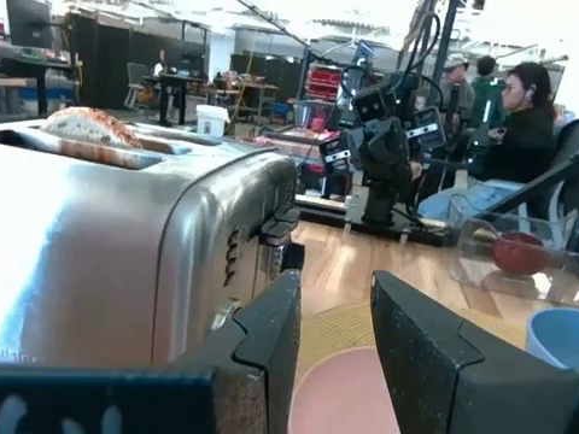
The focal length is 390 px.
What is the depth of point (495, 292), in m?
0.589
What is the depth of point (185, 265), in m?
0.229
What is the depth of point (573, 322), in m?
0.394
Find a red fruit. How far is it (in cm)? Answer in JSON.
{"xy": [521, 258], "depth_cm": 61.7}
